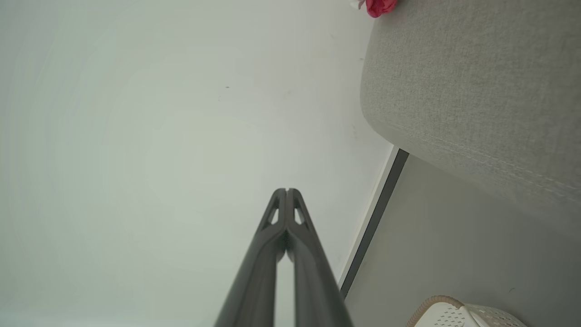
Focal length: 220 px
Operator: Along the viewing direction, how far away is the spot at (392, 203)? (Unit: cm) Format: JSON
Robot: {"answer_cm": 78.7}
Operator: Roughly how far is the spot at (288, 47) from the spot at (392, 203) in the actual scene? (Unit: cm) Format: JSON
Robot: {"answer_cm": 60.9}
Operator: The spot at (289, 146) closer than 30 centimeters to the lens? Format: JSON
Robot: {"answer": false}
